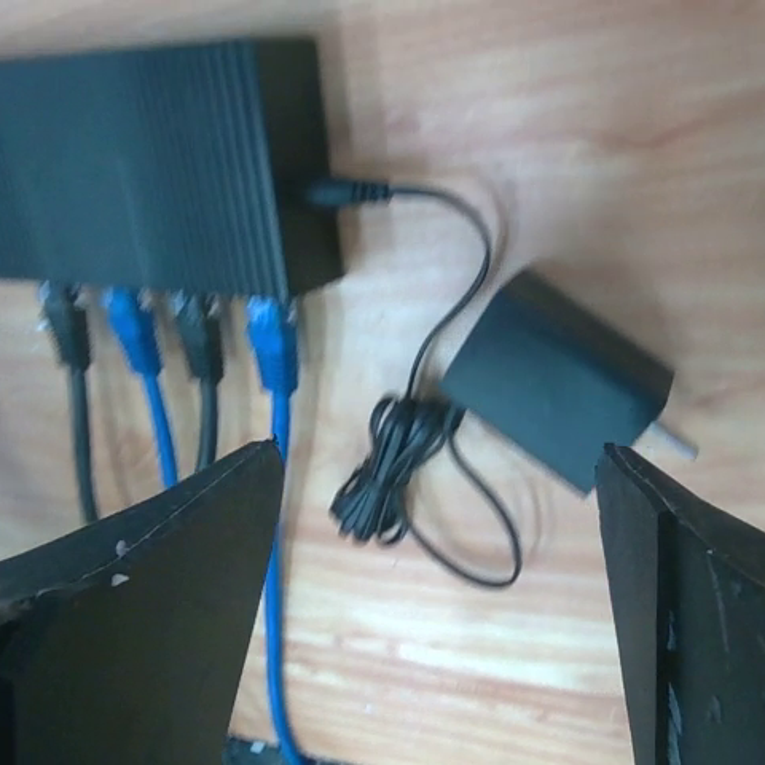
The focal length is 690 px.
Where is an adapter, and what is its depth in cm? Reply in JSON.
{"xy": [118, 166], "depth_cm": 18.6}
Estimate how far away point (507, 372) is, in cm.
16.9
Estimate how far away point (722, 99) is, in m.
0.150
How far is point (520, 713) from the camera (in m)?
0.250
